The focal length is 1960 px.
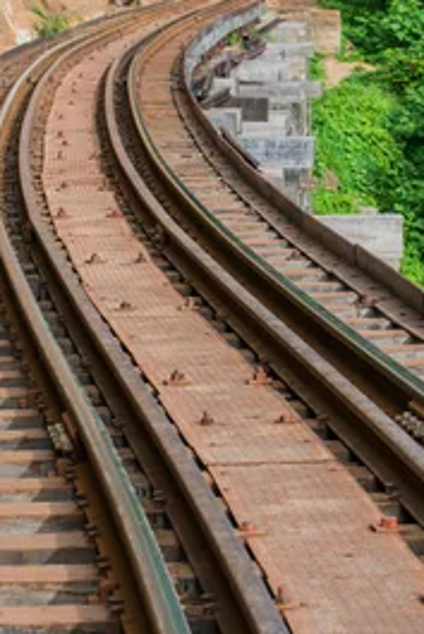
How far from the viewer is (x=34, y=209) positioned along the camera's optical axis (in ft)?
46.0

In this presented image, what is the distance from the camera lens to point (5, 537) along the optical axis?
698 centimetres

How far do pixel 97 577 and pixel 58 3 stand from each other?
27.8 metres

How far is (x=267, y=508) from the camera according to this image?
7248 millimetres

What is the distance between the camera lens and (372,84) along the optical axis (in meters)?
25.7

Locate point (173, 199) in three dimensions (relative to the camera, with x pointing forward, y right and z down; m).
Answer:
(14.82, -0.29, -0.89)

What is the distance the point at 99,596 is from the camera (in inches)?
252

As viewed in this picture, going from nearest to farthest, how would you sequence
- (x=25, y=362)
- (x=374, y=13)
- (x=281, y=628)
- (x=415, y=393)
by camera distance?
(x=281, y=628) → (x=415, y=393) → (x=25, y=362) → (x=374, y=13)

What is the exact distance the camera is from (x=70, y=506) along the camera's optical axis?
289 inches

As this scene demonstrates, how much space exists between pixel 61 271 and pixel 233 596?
5.70 metres

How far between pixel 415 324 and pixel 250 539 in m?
3.80

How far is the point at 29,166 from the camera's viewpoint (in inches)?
651

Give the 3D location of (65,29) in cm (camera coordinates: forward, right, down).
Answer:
(3156, -236, -464)

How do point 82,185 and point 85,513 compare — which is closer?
point 85,513

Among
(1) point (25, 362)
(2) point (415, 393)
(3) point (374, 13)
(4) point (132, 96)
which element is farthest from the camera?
(3) point (374, 13)

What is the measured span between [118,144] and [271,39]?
33.9 ft

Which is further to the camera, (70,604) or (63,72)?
(63,72)

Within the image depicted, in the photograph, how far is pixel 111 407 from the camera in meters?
8.79

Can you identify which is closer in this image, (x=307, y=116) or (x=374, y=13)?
(x=307, y=116)

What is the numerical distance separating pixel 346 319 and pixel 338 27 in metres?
17.5

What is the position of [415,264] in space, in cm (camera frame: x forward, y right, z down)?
(2022, 211, -54)

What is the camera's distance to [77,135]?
1865 cm

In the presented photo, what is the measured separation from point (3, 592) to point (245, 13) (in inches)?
899
